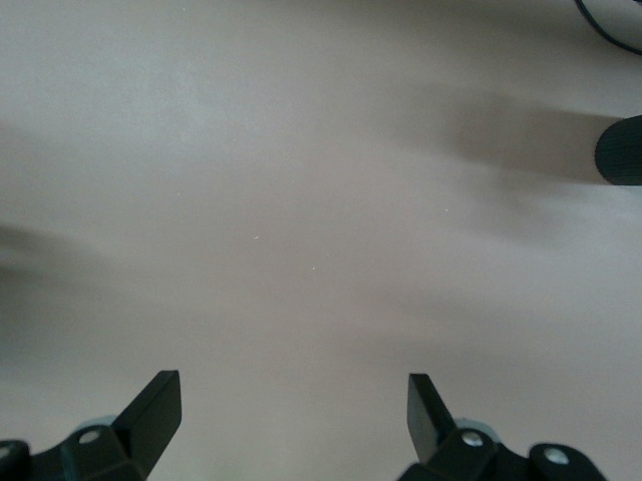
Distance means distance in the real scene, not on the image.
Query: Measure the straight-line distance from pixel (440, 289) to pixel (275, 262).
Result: 0.25 meters
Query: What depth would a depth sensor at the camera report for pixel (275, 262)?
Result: 0.58 meters
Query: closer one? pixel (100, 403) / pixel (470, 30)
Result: pixel (470, 30)
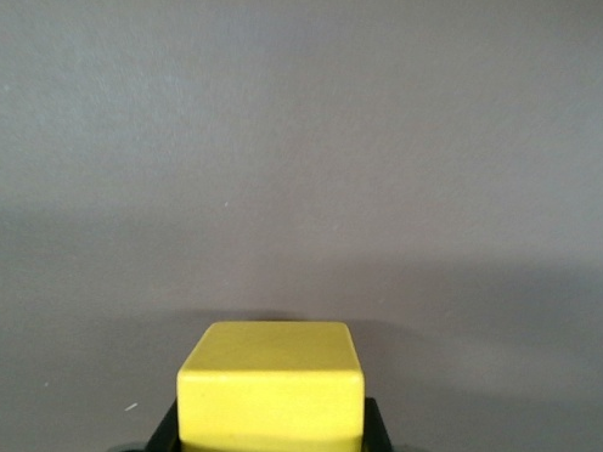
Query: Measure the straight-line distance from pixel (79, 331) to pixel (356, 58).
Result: 0.16 meters
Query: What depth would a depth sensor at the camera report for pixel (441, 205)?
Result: 0.19 meters
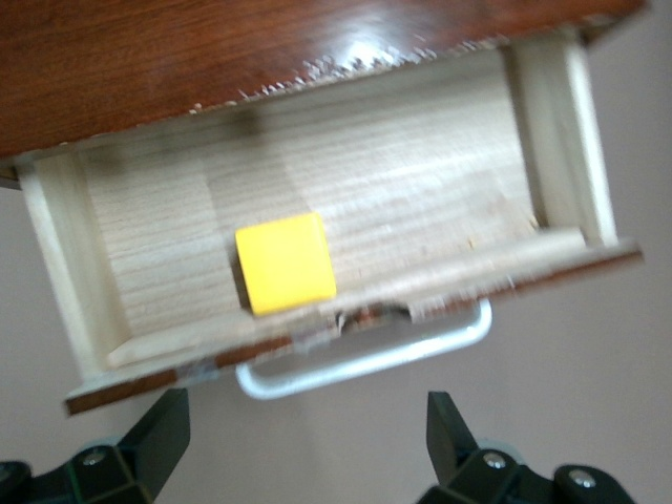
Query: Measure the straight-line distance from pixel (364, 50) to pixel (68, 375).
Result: 0.39 meters
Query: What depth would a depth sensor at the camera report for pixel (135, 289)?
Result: 0.27 meters
